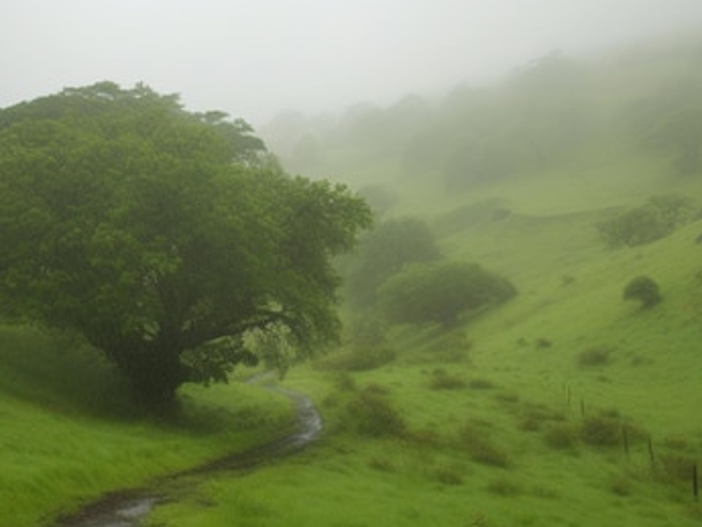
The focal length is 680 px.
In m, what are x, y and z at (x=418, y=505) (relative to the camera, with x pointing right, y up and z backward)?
(2.18, -8.10, -23.44)

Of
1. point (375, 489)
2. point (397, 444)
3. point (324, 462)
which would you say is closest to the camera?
point (375, 489)

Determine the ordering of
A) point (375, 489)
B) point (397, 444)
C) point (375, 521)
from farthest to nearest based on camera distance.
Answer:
1. point (397, 444)
2. point (375, 489)
3. point (375, 521)

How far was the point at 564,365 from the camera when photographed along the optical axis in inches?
2378

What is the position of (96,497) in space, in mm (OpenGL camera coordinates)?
(-8278, -7573, -21734)

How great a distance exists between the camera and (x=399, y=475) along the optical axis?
29334 millimetres

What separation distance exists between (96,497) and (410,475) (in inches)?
520

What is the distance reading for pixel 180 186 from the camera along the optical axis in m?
33.8

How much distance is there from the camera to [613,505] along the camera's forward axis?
28.3m

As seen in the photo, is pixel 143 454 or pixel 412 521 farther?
pixel 143 454

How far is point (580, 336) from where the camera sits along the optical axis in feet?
216

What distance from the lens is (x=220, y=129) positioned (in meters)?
60.8

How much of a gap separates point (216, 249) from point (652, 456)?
2339 cm

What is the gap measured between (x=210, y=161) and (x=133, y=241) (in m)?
8.49

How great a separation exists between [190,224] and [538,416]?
24.4 m

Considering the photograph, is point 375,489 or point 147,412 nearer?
point 375,489

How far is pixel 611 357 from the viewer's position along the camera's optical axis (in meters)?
59.1

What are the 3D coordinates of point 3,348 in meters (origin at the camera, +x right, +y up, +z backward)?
(-20.38, -4.99, -38.44)

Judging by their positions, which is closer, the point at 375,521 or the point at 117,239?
the point at 375,521

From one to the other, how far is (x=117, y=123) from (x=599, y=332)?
46944 millimetres

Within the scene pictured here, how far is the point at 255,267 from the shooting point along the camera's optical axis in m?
33.5

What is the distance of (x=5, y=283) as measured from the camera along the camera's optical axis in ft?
100

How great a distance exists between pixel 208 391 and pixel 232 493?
26768mm
